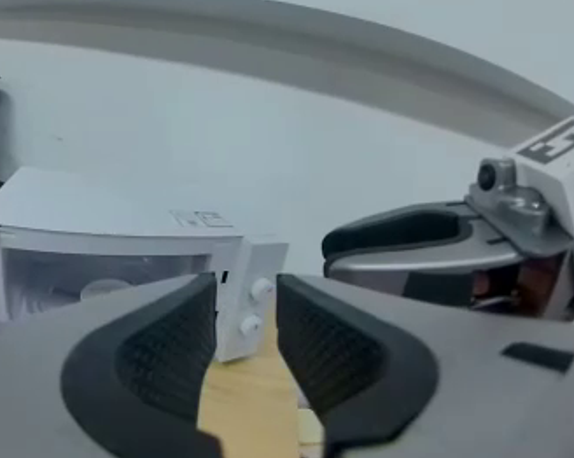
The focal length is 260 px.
Of the spot at column 126, row 205 and the spot at column 142, row 366, which lies nearer to the camera?
1. the spot at column 142, row 366
2. the spot at column 126, row 205
-> 1
Check whether the distance from the camera to the spot at column 30, row 245 is below 54 centimeters.
1. Yes
2. No
-> 1
How far would I have to move to get from the spot at column 209, row 346 to the spot at column 189, row 70 in a straight line?
1. 193 centimeters
2. 51 centimeters
3. 79 centimeters
4. 123 centimeters
-> 3
I need the actual distance from the spot at column 30, row 245 to the spot at column 315, row 334, not the on-screen one.
1. 59 centimeters
2. 19 centimeters
3. 11 centimeters
4. 33 centimeters
-> 4
depth of the spot at column 189, row 70
1. 35 centimeters
2. 65 centimeters
-> 2
